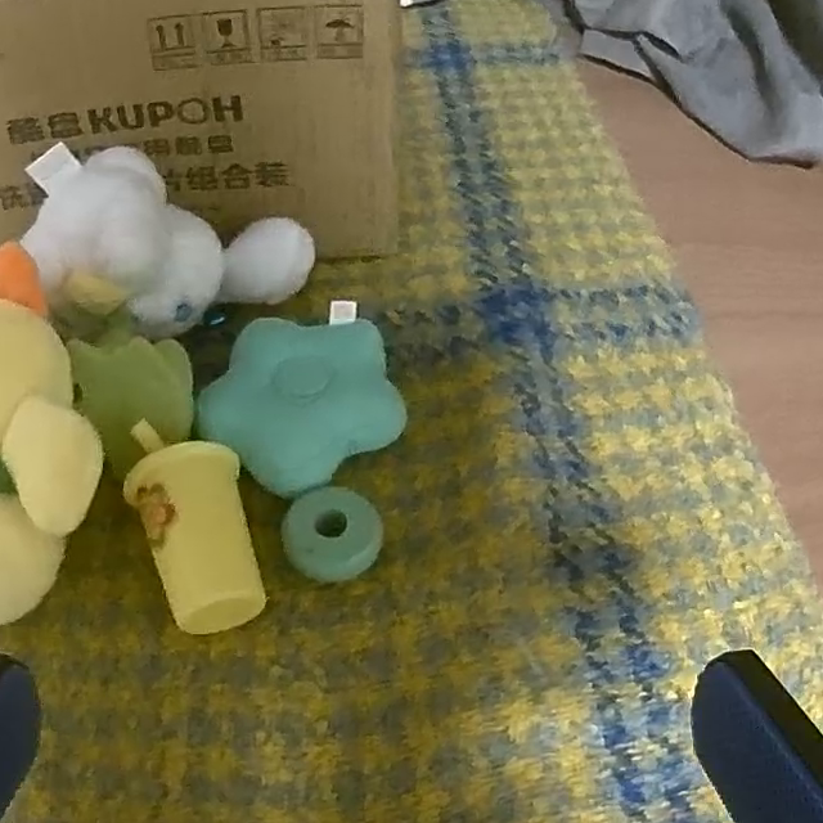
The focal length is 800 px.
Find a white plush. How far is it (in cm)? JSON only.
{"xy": [135, 237], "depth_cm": 27.4}
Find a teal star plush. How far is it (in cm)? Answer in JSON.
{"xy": [309, 404], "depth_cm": 29.2}
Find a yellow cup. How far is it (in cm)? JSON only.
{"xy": [199, 539], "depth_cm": 25.0}
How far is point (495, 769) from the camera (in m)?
0.230
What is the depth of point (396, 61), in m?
0.290
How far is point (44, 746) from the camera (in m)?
0.236
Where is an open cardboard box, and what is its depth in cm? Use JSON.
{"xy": [148, 89], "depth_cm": 29.0}
